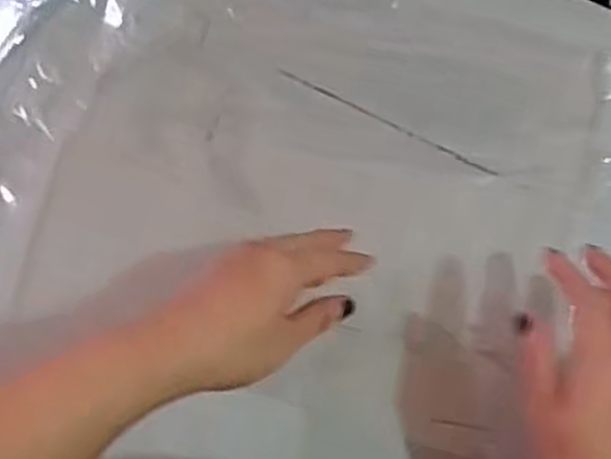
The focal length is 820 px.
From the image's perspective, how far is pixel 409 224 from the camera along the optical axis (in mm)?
535

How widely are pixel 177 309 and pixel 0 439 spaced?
99 mm

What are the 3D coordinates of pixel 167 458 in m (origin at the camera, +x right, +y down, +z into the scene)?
(-0.078, 0.129, 0.464)

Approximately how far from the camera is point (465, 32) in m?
0.577

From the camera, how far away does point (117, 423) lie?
37.3 cm

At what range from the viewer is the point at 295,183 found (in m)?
0.547

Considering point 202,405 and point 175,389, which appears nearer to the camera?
point 175,389

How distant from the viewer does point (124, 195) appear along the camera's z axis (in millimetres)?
543

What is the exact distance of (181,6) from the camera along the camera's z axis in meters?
0.576

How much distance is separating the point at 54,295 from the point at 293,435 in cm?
17.6

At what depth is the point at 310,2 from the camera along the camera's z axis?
58.1 centimetres

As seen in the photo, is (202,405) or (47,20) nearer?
(202,405)

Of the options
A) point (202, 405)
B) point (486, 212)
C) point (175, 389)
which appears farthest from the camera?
point (486, 212)

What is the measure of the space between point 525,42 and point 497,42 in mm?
20

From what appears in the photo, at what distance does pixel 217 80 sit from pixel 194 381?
25.0 centimetres

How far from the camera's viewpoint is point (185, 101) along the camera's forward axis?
0.566m

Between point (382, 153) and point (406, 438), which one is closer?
point (406, 438)

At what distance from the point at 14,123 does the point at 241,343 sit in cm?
26.1

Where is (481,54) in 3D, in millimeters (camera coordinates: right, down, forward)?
(123, -123, 572)

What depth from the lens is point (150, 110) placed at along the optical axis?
22.17 inches

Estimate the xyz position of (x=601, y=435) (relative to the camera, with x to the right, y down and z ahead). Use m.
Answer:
(0.144, 0.100, 0.400)

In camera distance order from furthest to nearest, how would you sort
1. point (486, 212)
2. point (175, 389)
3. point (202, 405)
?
point (486, 212)
point (202, 405)
point (175, 389)

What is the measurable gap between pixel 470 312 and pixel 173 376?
21.4 centimetres
